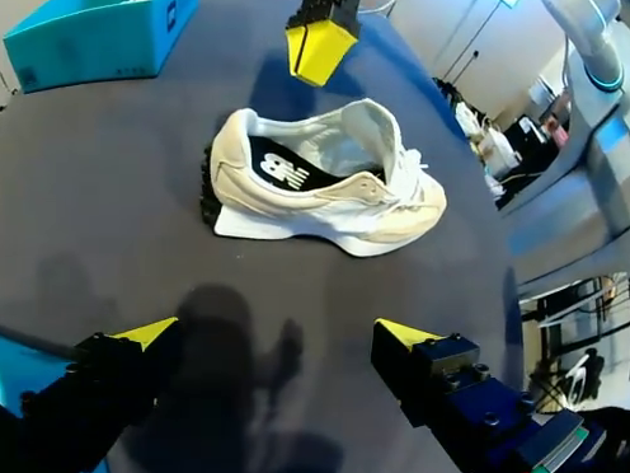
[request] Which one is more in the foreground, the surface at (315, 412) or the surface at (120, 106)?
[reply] the surface at (315, 412)
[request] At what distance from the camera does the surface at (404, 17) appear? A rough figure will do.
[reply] ~61 inches
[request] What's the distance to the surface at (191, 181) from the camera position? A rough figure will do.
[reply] ~11 inches
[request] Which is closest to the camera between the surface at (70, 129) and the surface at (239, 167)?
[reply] the surface at (239, 167)
